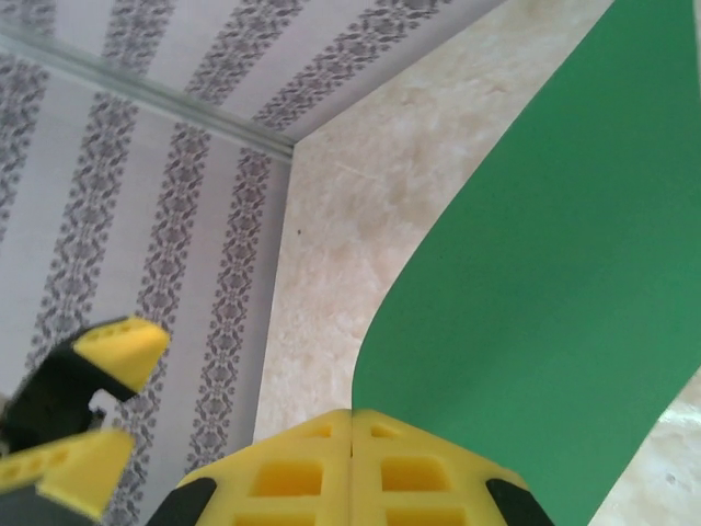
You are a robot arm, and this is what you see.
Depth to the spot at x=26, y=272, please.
64.8 cm.
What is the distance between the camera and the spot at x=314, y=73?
68.7 cm.
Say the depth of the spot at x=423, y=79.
59.3 cm.
